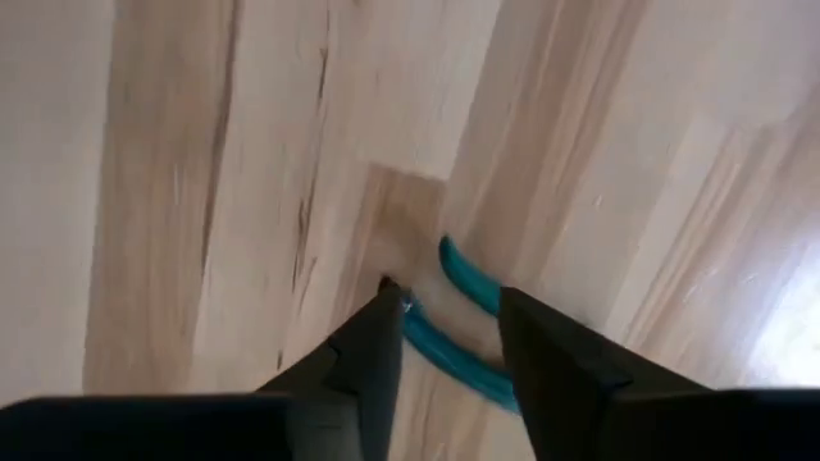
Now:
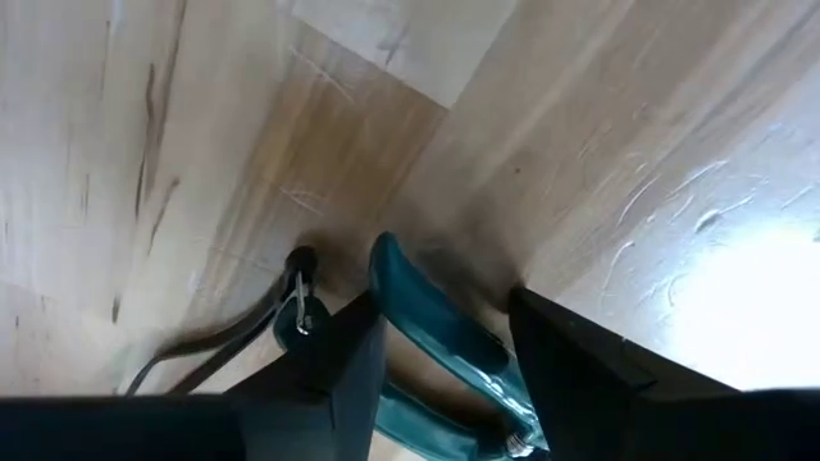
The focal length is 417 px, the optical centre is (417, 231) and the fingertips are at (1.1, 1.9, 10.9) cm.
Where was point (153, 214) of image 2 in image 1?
[303, 281]
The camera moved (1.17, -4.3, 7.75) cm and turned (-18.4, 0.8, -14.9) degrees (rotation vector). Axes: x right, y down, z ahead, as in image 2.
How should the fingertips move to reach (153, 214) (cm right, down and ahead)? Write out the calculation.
Match in image 1: (303, 281)
Lens distortion: small
Corrected for the turn = (303, 281) rotated by (18.4, -0.8, 14.9) degrees = (302, 114)
Parallax in x = 302 - 153 = 149 px
Pixels from centre = 302 - 417 = -115 px
Depth = (focal length * move right - pixels from centre * move ahead) / parallax = (417 * 1.17 - (-115) * 7.75) / 149 = (487.89 - (-891.25)) / 149 = 1379.14 / 149 = 9.3 cm
Right of the camera = (x - centre x) * depth / focal length = (153 - 417) * 9.3 / 417 = -5.9 cm
Down from the camera = (y - centre y) * depth / focal length = (214 - 231) * 9.3 / 417 = -0.4 cm
From the fingertips = (right, down, depth) - fingertips = (-5.9, -0.4, 9.3) - (1.1, 1.9, 10.9) = (-7.0, -2.3, -1.6) cm
Between the fingers? no
